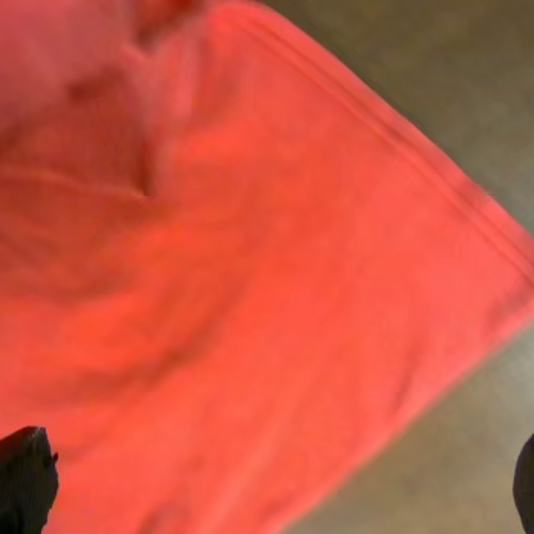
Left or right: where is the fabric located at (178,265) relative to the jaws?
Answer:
left
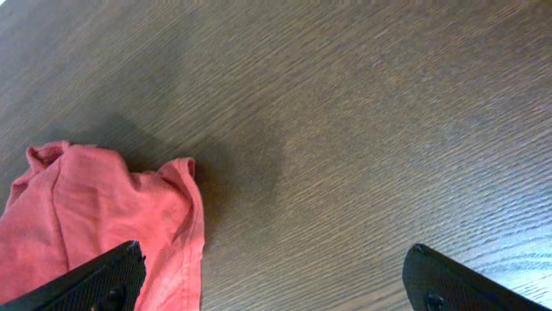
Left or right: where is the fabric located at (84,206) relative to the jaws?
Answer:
left
